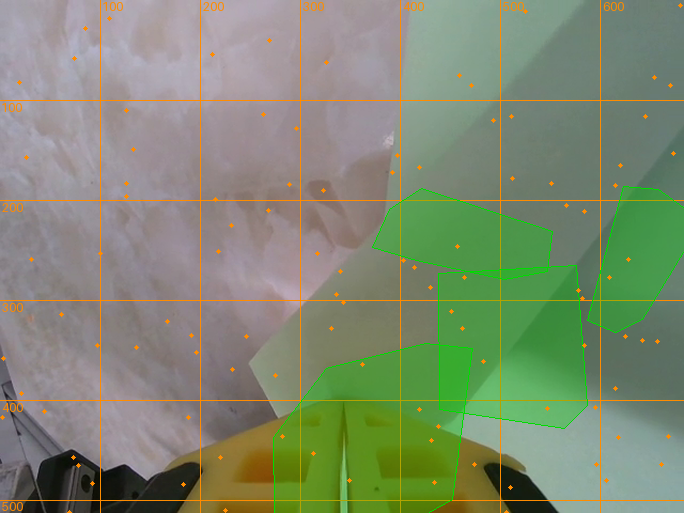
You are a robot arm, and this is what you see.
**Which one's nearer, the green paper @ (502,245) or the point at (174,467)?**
point at (174,467)

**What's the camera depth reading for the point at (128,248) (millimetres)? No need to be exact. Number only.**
213

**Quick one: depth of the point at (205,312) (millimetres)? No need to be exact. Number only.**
183

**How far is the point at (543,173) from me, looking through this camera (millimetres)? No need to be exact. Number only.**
86

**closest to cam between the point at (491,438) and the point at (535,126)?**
point at (535,126)

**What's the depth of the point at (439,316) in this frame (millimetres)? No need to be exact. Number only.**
102

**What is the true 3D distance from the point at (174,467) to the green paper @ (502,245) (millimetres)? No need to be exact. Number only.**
77

